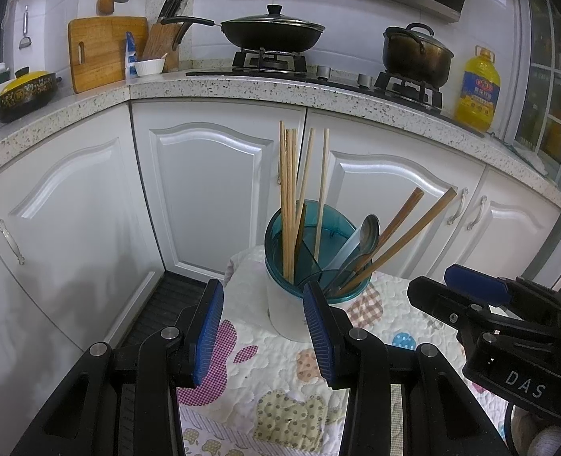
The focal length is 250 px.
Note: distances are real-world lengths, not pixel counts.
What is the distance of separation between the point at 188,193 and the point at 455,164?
678 mm

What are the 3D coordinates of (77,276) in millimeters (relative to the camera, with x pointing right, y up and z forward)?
(-488, -118, 436)

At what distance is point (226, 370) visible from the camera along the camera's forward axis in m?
0.253

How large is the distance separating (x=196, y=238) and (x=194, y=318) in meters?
0.701

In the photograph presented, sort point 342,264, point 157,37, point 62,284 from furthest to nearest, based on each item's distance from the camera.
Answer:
point 157,37, point 62,284, point 342,264

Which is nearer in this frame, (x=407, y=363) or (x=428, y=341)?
(x=407, y=363)

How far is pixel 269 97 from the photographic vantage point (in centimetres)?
42.5

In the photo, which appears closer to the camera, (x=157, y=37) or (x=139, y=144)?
(x=139, y=144)

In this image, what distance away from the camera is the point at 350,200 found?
0.554 metres

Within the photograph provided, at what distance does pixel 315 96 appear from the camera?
0.409 meters

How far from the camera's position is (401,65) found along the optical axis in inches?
20.48

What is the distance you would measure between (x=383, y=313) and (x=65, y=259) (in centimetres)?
64.8

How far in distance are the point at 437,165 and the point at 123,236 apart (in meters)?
0.832

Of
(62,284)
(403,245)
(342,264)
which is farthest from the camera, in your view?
(62,284)

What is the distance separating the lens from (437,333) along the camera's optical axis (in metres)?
0.311

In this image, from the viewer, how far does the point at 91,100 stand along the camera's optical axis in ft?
1.128

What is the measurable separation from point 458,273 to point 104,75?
1013 millimetres

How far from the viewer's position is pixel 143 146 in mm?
566

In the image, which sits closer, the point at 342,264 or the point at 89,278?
the point at 342,264

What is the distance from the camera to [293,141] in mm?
259

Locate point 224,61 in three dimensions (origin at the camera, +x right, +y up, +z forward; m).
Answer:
(-0.229, 0.718, 0.864)

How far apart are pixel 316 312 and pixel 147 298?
2.897ft

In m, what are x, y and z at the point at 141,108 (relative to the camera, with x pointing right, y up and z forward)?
(-0.345, 0.304, 0.495)
